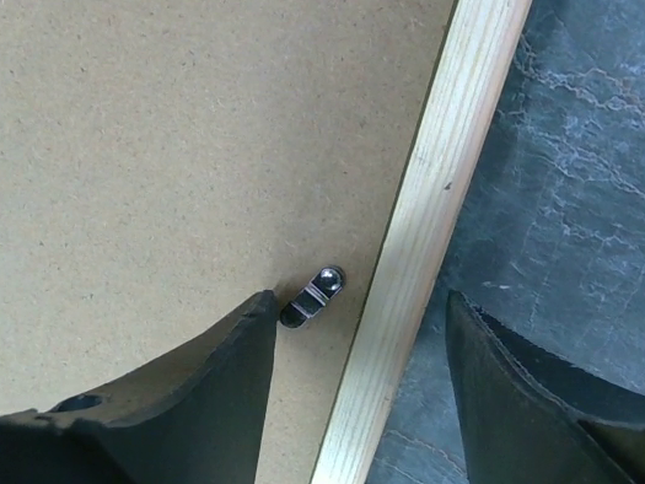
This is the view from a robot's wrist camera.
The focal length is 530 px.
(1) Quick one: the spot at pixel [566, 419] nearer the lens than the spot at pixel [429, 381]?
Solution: Yep.
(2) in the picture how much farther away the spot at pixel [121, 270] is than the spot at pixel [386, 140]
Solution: Approx. 3.4 cm.
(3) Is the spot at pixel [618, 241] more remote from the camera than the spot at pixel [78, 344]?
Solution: Nope.
